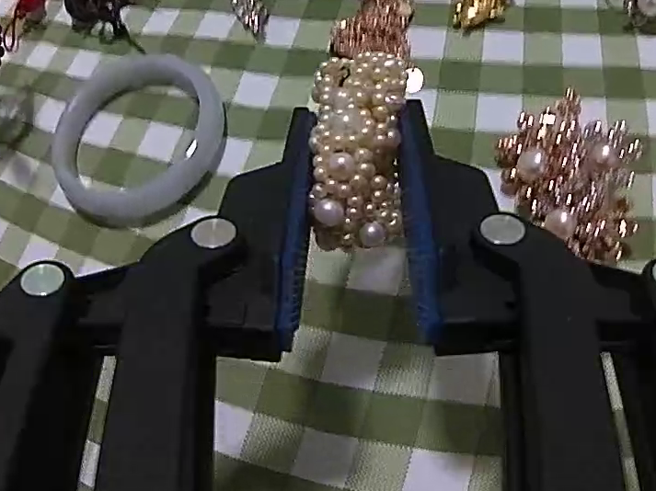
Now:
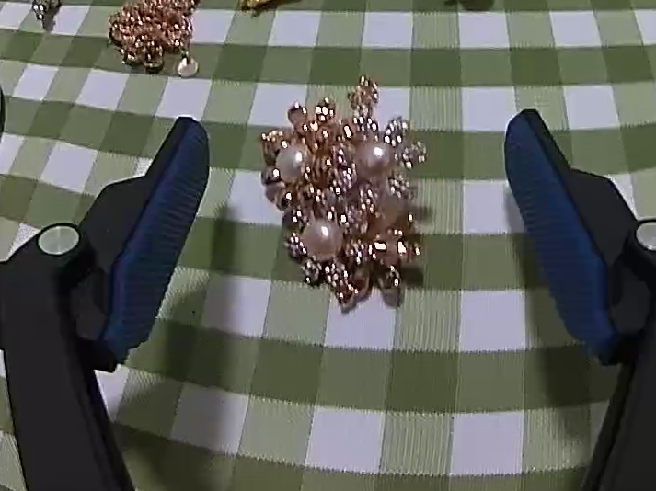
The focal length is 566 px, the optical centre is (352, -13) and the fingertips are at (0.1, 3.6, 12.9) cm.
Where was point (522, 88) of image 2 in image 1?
out of view
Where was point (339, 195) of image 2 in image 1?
[573, 187]
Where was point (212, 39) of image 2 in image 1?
[430, 54]
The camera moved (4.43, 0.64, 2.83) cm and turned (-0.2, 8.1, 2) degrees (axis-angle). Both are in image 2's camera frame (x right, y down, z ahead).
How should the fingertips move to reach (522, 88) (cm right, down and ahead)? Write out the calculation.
Same point in image 1: out of view, so can't triangulate
Depth by eye ≈ 14.8 cm
Right of the camera ≈ 4.6 cm
Down from the camera ≈ 2.8 cm
Offset = (right, down, depth) − fingertips = (4.6, 2.8, 14.8) − (0.1, 3.6, 12.9) = (4.5, -0.8, 1.9) cm
Between the fingers? no
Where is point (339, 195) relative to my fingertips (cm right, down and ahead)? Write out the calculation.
Same point in image 1: (573, 187)
Lens distortion: too large to triangulate
Depth by eye ≈ 11.8 cm
Right of the camera ≈ -0.3 cm
Down from the camera ≈ 4.6 cm
Offset = (right, down, depth) − fingertips = (-0.3, 4.6, 11.8) − (0.1, 3.6, 12.9) = (-0.4, 1.0, -1.1) cm
Between the fingers? yes
